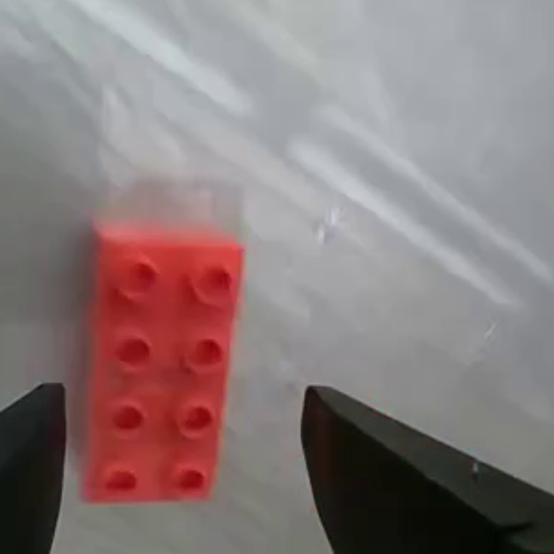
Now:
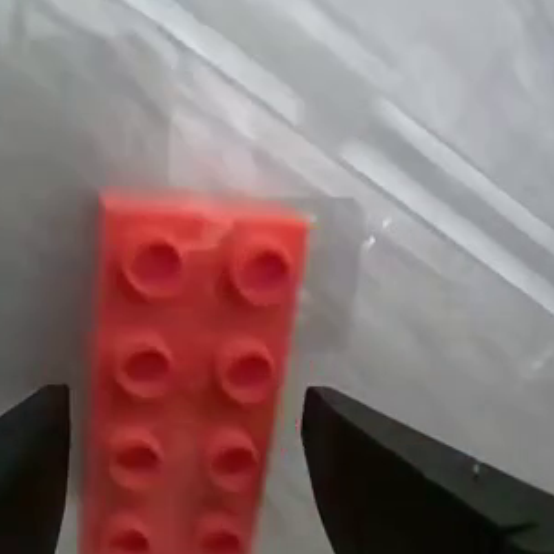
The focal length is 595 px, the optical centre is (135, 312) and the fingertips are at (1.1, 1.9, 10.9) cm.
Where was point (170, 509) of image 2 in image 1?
[151, 456]
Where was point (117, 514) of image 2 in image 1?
[111, 463]
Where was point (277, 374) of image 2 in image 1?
[227, 355]
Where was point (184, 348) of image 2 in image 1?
[160, 338]
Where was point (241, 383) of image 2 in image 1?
[201, 361]
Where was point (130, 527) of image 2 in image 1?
[122, 469]
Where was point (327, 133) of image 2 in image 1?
[276, 141]
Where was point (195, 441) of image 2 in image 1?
[170, 405]
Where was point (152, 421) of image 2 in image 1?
[138, 391]
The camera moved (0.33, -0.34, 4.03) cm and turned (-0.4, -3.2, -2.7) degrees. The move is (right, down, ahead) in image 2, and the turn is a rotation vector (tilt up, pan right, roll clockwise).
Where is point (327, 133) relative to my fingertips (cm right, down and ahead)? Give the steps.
Same point in image 1: (276, 141)
Lens distortion: small
With the camera's turn undone = (276, 141) rotated by (0.4, 3.2, 2.7) degrees = (320, 142)
Parallax in y = 142 − 133 = 9 px, too small to triangulate
Depth by eye ≈ 10.7 cm
Right of the camera = (x − centre x) × depth ÷ focal length = (327 − 135) × 10.7 ÷ 595 = 3.5 cm
Down from the camera = (y − centre y) × depth ÷ focal length = (133 − 312) × 10.7 ÷ 595 = -3.2 cm
From the fingertips = (right, down, depth) − fingertips = (3.5, -3.2, 10.7) − (1.1, 1.9, 10.9) = (2.4, -5.1, -0.2) cm
Between the fingers? no
